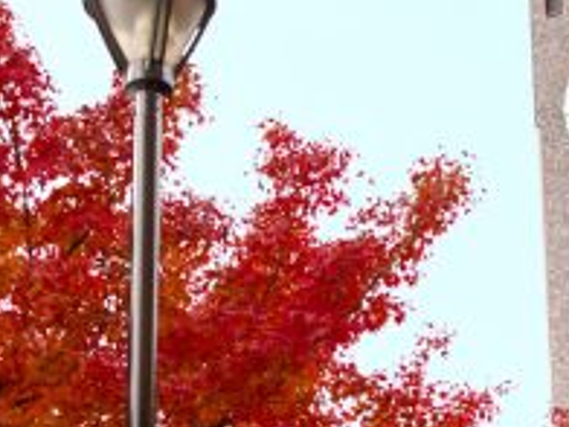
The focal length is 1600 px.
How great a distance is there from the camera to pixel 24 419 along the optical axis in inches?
418

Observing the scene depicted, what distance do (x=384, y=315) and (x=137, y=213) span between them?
19.1ft

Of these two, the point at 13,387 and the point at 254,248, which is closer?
the point at 13,387

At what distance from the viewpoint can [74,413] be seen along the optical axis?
1075 cm

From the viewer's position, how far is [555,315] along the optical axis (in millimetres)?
37063

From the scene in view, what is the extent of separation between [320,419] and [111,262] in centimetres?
212

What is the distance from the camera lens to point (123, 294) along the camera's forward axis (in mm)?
11584

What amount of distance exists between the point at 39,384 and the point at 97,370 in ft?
1.29

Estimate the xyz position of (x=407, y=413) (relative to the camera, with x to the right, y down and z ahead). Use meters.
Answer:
(1.02, 1.65, 13.20)

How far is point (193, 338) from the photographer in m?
11.4

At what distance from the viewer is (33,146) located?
515 inches

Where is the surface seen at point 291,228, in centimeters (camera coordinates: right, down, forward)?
(6, 12, 1293)

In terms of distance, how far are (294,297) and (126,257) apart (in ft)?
4.43

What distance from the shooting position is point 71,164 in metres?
13.1

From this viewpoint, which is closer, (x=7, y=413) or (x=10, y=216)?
(x=7, y=413)

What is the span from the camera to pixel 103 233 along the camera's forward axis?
41.5 feet

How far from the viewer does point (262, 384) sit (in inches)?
449

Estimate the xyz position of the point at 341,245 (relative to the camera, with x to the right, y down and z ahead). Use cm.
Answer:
(44, 25, 1255)

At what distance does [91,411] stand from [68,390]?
1.00 feet

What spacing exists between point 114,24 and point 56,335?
381 centimetres
